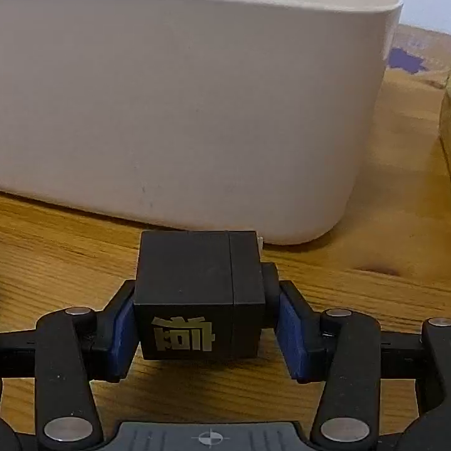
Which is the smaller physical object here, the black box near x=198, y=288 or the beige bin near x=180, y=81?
The black box
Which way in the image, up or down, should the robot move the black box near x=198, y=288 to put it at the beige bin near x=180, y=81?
Up
